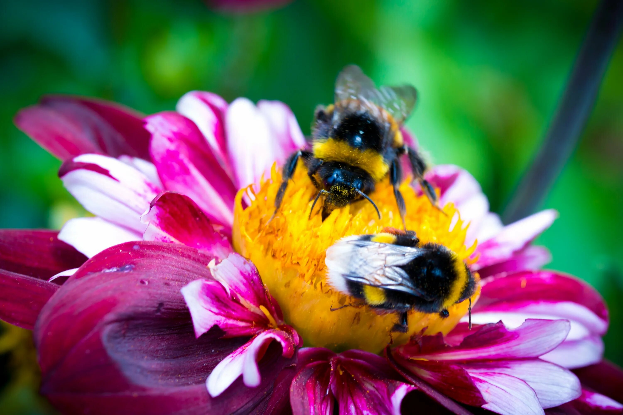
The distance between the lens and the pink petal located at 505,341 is 0.084 m.
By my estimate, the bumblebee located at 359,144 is 0.093 m from the camera.
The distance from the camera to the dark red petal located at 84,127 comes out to 0.099 m.
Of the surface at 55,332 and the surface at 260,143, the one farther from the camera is the surface at 260,143.
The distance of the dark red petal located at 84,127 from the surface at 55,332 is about 0.034 m.
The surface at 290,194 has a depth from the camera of 0.093 m.
